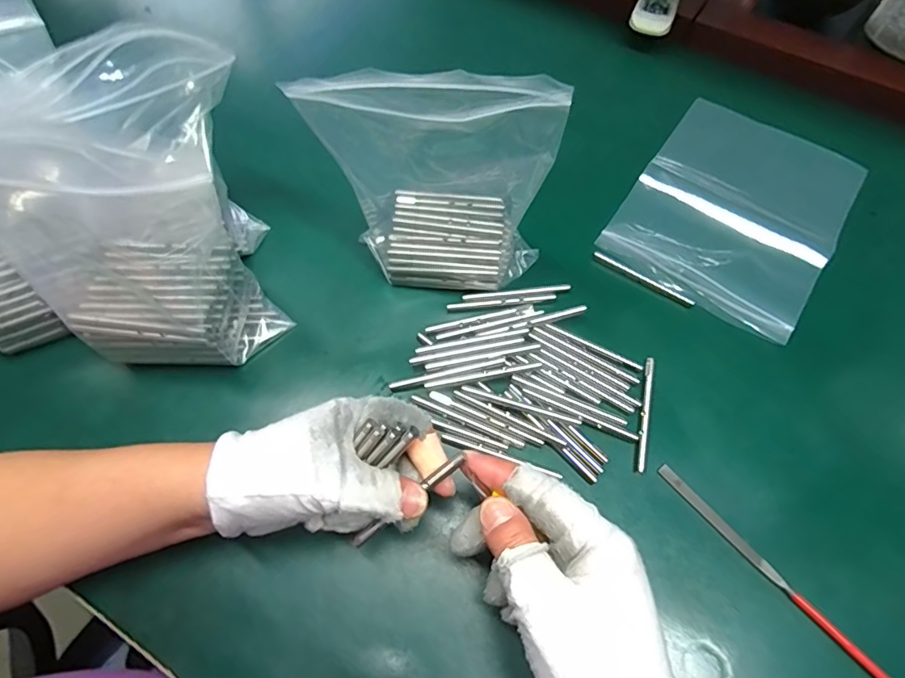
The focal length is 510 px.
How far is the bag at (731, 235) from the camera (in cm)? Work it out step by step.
Endpoints: (643, 170), (828, 261)
True span ≈ 16.5 cm
Span in the image = sqrt((828 - 643)^2 + (261 - 170)^2) = 206 px
Distance from the camera = focal length * true span / span in the image = 510 * 16.5 / 206 = 40.8 cm
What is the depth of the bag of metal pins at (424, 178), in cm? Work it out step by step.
Endpoints: (277, 85), (573, 87)
True span ≈ 18.4 cm
Span in the image = sqrt((573 - 277)^2 + (87 - 85)^2) = 296 px
Distance from the camera = focal length * true span / span in the image = 510 * 18.4 / 296 = 31.7 cm
